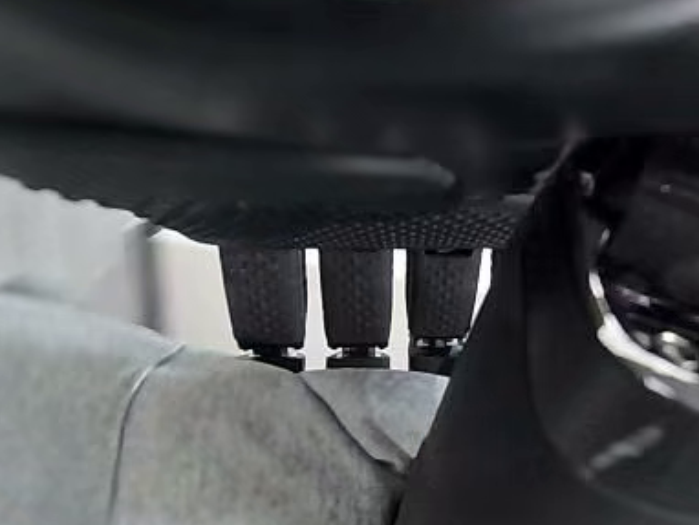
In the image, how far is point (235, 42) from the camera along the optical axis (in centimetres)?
5.5

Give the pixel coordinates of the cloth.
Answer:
(46, 485)

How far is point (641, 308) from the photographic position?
0.201ft

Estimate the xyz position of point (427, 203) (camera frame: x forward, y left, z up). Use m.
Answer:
(0.074, -0.010, 0.008)

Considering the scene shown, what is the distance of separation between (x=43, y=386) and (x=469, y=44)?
133mm

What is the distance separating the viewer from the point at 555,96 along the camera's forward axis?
0.05 metres

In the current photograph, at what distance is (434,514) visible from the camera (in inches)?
3.20

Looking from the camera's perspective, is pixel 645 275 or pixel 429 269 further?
pixel 429 269

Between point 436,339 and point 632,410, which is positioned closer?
point 632,410

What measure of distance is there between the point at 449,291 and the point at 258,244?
1.54 inches

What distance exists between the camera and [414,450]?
0.323 ft

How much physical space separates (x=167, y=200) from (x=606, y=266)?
5.6 cm

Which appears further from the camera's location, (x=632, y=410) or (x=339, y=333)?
(x=339, y=333)

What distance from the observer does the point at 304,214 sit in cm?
8.3

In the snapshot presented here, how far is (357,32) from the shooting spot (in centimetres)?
5.2

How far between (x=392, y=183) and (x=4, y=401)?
12.4 centimetres

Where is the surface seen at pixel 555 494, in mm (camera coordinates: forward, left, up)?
(64, -25, -29)

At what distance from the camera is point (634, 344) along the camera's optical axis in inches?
2.22
